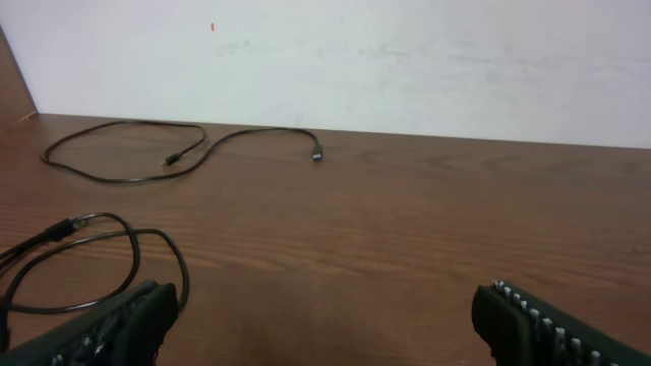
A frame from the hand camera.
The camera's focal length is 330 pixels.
Operator: Work out whether the spot at pixel (78, 286) or the spot at pixel (301, 218) is the more distant one.
Robot: The spot at pixel (301, 218)
Operator: Is it the case that the spot at pixel (538, 241) is closer to the camera than the spot at pixel (60, 160)? (Y/N)
Robot: Y
Operator: Which is the far one, the spot at pixel (18, 290) or the spot at pixel (400, 59)?
Robot: The spot at pixel (400, 59)
